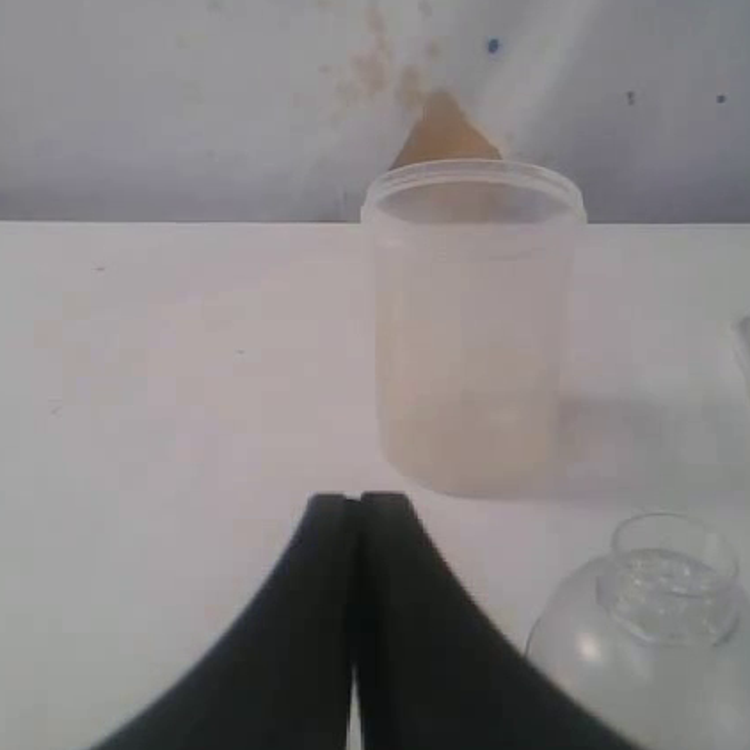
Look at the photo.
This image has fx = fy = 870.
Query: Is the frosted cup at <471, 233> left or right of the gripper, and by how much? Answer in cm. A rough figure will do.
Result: right 5
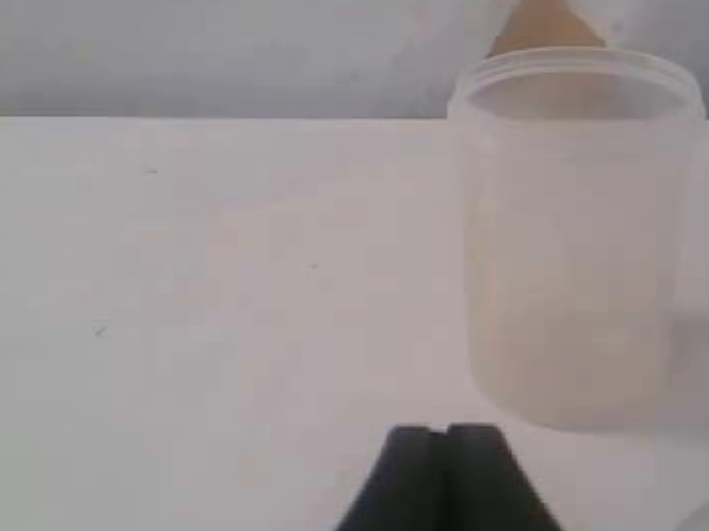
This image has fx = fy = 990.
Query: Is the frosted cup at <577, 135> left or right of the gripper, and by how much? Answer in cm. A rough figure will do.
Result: right 5
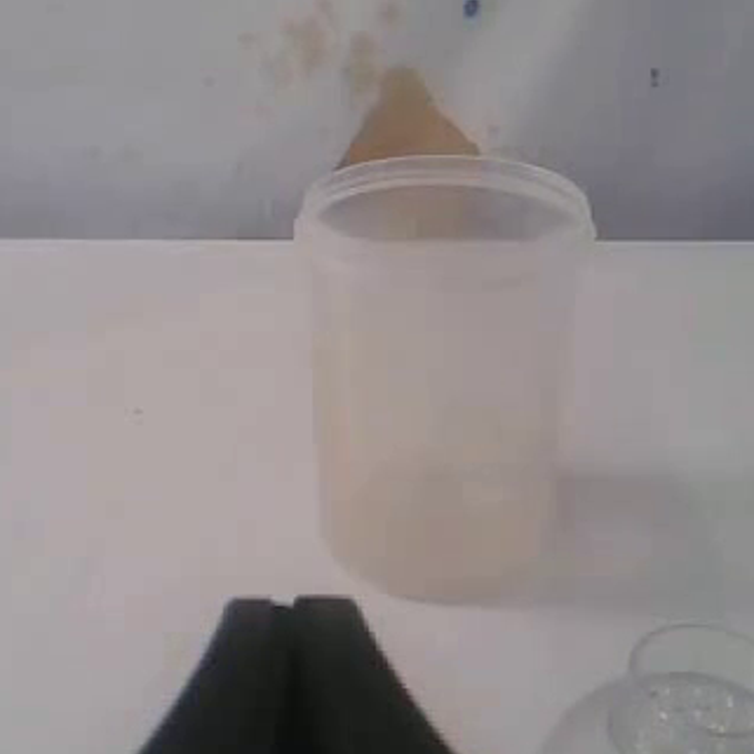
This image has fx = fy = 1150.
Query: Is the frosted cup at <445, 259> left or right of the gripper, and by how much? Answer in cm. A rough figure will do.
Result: right 5
